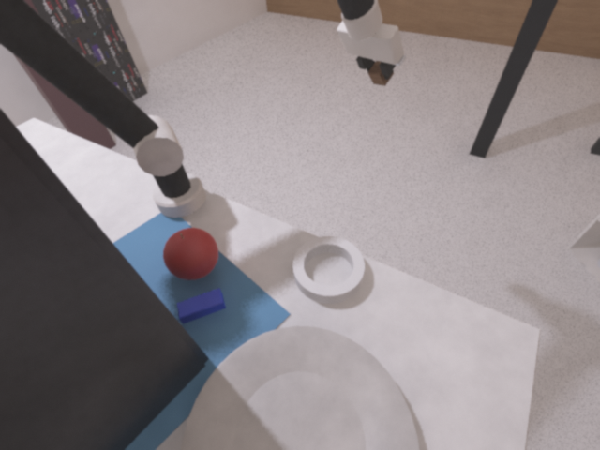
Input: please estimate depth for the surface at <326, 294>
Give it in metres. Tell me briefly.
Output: Looks like 0.446 m.
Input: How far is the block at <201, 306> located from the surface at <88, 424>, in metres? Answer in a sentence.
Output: I'd say 0.180 m.
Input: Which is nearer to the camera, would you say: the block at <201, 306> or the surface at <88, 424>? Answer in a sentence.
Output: The surface at <88, 424> is closer.
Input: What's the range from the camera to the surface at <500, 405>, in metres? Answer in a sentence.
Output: Its depth is about 0.366 m.
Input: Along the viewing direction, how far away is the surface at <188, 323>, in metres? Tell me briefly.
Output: 0.454 m, roughly.
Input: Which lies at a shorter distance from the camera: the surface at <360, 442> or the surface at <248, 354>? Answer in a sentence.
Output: That would be the surface at <360, 442>.
